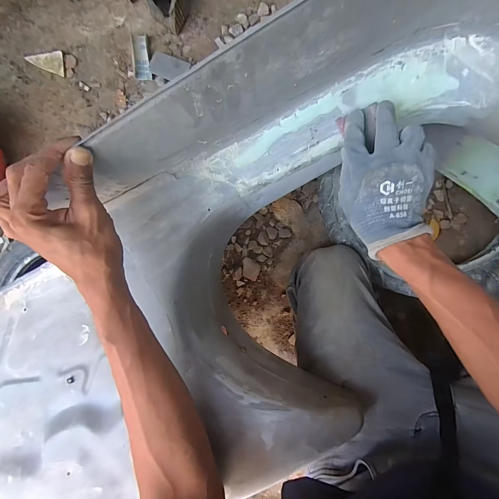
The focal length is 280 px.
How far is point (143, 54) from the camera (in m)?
0.727
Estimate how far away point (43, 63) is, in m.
0.739
